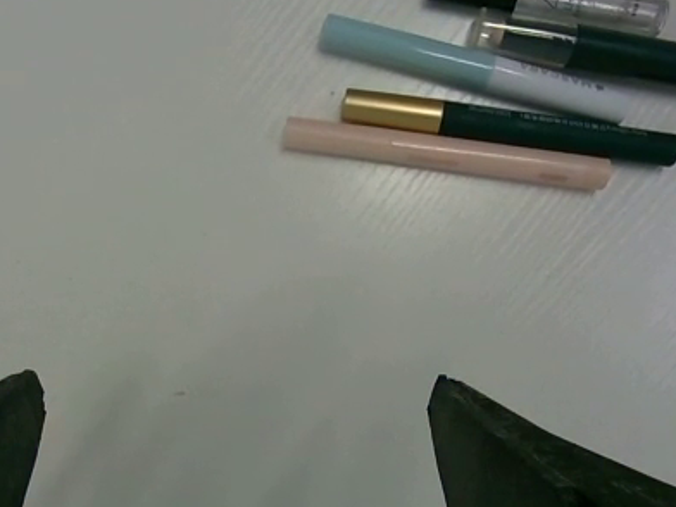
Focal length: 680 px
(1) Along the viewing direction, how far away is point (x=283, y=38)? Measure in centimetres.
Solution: 28.9 cm.
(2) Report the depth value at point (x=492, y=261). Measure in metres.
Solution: 0.289 m.
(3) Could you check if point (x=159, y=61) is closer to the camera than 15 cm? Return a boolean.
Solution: False
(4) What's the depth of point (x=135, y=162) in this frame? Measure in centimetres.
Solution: 29.1 cm.
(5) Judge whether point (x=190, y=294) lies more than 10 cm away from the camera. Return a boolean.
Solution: True
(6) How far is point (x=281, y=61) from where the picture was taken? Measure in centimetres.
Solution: 28.9 cm.
